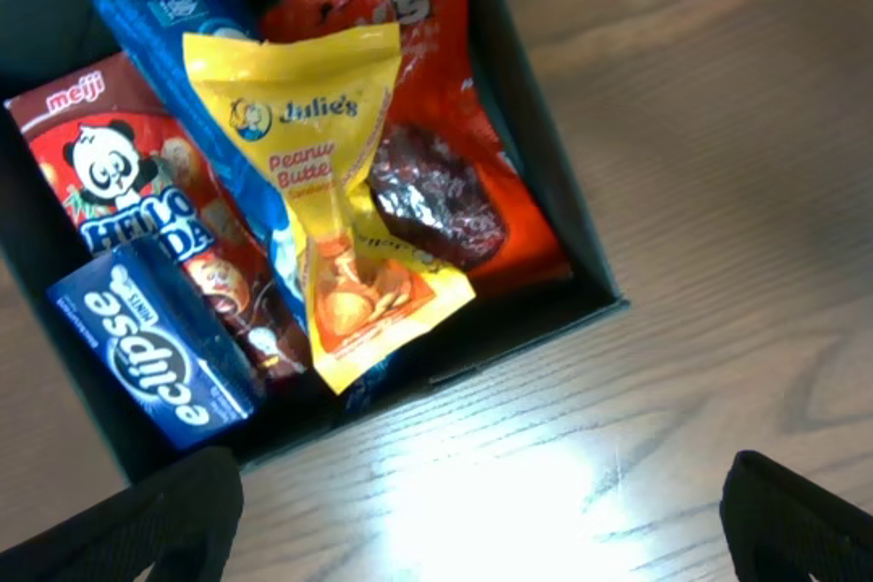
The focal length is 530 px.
Question: The yellow biscuit packet at [345, 193] sideways from the fingers: how far?
Answer: 1.7 in to the left

Question: What is the two-direction offset between the gripper axis and the red panda packet at [118, 178]?
Answer: 5.3 in to the left and 1.0 in up

Question: Estimate how much forward motion is left before the fingertips draw level with the yellow biscuit packet at [345, 193].
Answer: 4.0 in

Question: Can you confirm the blue mint packet at [160, 350] lies to the right of the end effector? (yes/no)
Answer: No

